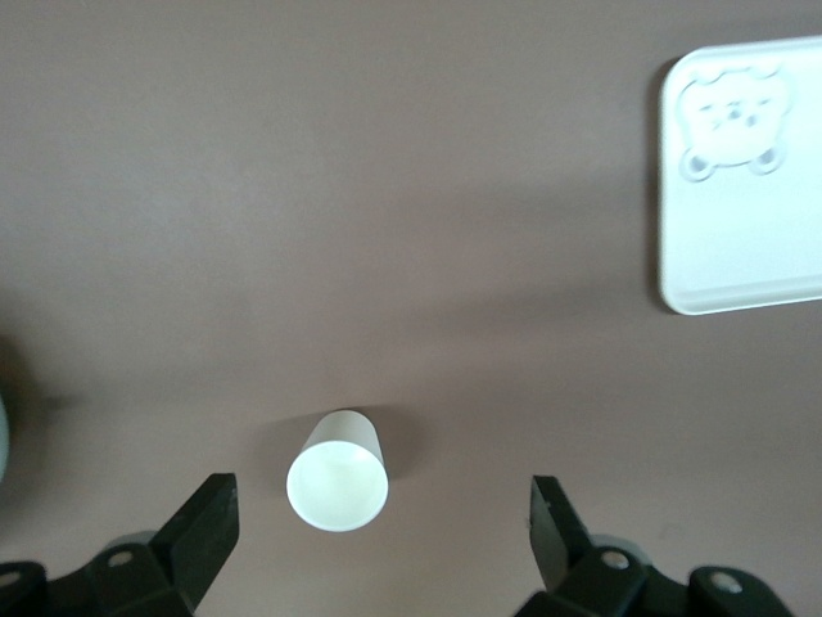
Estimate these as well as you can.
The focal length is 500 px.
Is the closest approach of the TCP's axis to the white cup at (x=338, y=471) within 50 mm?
No
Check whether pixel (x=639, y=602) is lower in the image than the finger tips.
Yes
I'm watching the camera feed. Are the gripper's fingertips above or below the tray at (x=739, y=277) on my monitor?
Below
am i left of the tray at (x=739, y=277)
Yes
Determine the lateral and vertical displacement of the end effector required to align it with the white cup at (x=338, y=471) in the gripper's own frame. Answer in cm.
Left: 5.0 cm, down: 7.9 cm
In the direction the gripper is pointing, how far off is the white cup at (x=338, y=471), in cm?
21.7 cm
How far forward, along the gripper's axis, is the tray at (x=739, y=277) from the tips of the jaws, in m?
0.293 m
